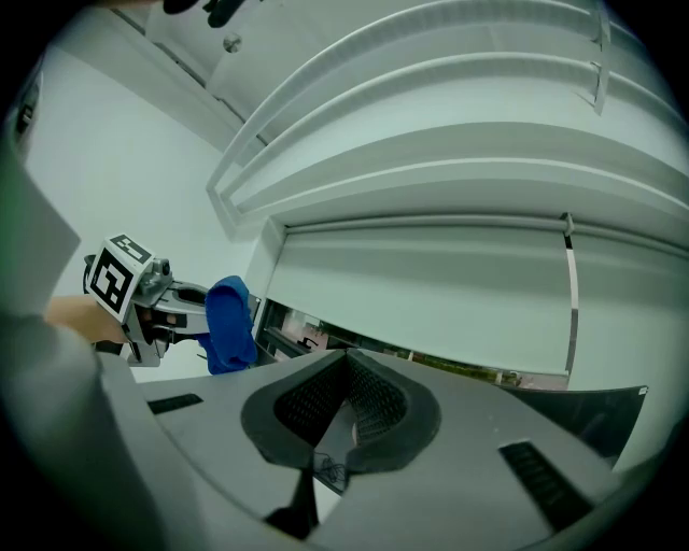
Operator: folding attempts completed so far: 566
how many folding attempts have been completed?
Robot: 566 folding attempts have been completed so far.
Operator: I'm wondering how far the spot at pixel <226, 324> is from pixel <477, 215>. Roughly is fine. Reply in plain English.
Robot: From pixel <477, 215> to the spot at pixel <226, 324> it is 0.87 meters.
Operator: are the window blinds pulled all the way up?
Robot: no, they're mostly down
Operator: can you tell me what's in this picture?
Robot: a fisheye view past grey gripper jaws shows a white room with lowered blinds, white rails overhead and, on the left, a hand-held gripper with black and white markers next to something blue and soft.
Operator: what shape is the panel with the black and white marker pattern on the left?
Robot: roughly square
